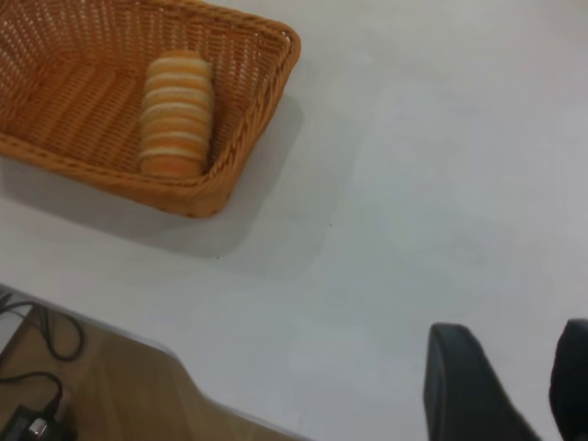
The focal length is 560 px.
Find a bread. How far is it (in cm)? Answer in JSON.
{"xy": [178, 100], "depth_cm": 48.4}
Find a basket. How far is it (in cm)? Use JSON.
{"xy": [76, 57], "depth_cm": 57.1}
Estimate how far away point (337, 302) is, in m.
0.45
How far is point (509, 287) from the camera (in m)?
0.46
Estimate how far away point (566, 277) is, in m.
0.47
